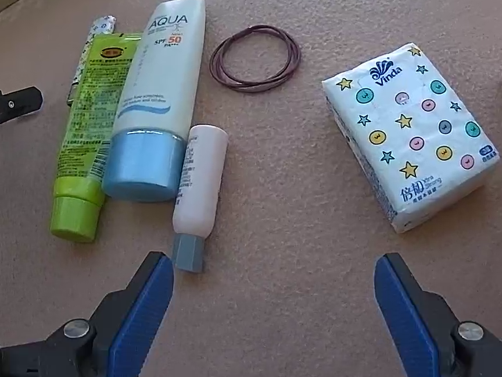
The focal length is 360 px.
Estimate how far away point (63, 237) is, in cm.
18.0
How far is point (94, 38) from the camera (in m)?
0.238
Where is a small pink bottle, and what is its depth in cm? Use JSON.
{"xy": [197, 200], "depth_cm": 16.4}
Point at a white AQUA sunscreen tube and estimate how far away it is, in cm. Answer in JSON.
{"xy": [158, 95], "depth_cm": 18.1}
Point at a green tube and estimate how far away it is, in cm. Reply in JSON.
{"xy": [84, 147], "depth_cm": 19.8}
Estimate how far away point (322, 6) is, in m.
0.218
